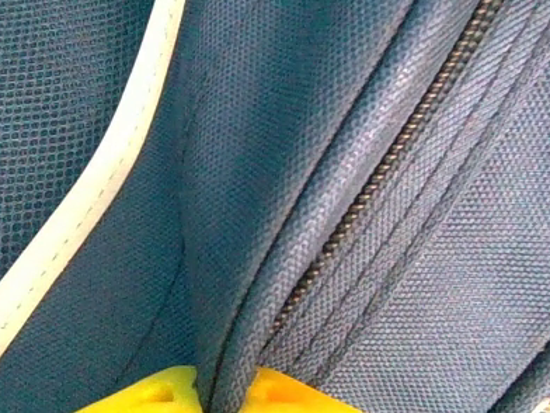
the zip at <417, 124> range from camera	7.9 centimeters
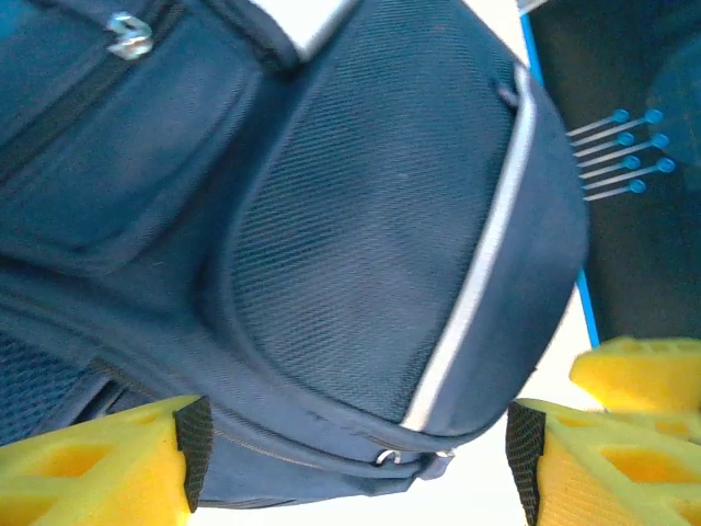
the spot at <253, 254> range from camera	14.4 centimeters
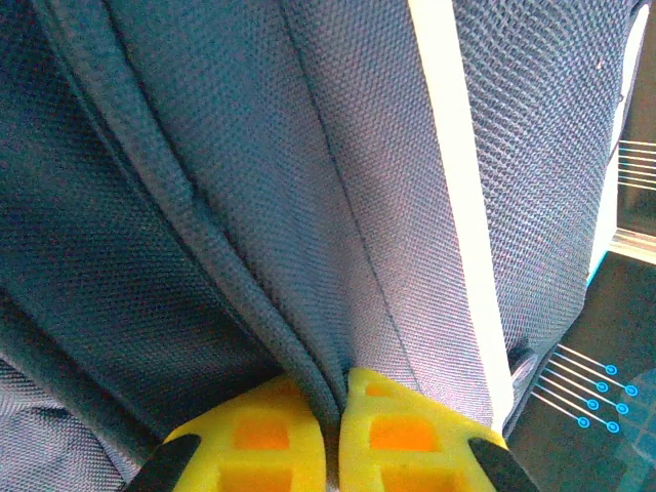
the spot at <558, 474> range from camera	70.2 centimeters
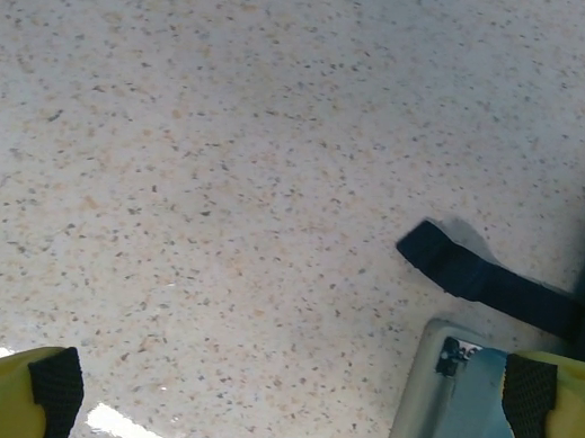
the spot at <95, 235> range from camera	21.3 centimeters
